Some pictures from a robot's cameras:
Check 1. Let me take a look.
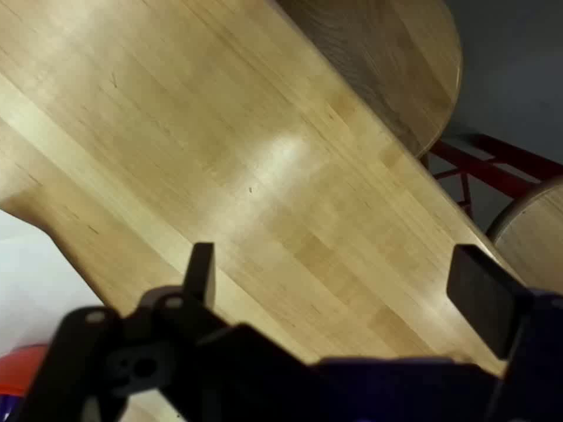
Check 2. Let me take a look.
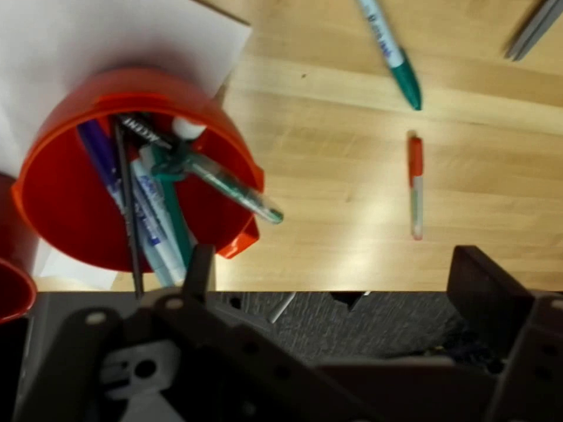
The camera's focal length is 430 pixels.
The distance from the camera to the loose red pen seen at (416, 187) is forty-two centimetres.
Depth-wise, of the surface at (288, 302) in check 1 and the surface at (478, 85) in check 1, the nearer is the surface at (288, 302) in check 1.
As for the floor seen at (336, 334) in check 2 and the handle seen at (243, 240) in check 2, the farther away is the floor.
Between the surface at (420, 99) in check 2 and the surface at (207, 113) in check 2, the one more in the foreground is the surface at (207, 113) in check 2.
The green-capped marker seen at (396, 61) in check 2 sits thirty centimetres from the camera.
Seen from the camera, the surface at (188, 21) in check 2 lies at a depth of twenty-six centimetres.
